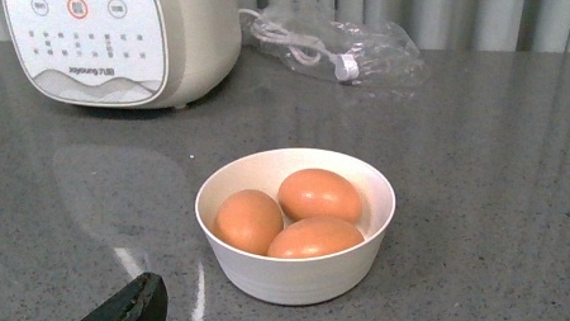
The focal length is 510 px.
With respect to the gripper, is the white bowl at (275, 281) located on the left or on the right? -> left
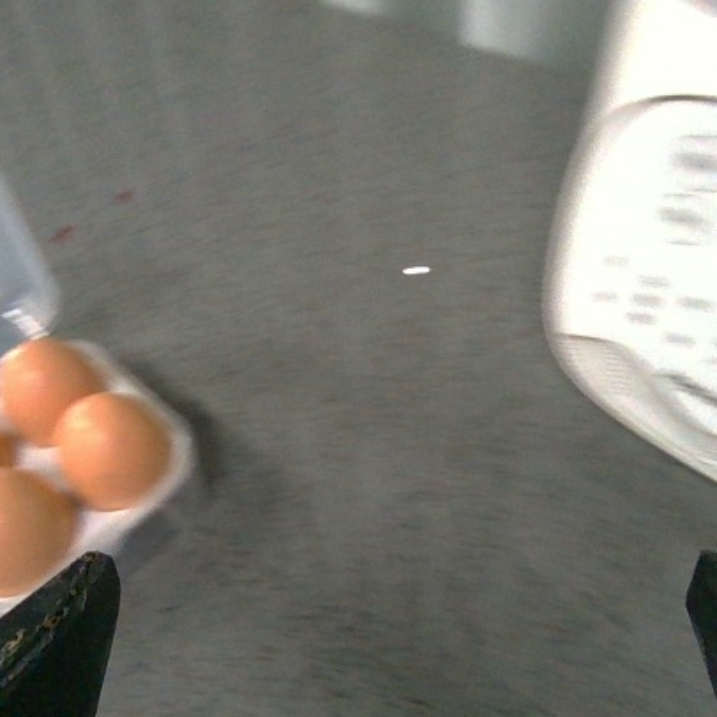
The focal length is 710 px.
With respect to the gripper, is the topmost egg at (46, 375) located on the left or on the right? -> left
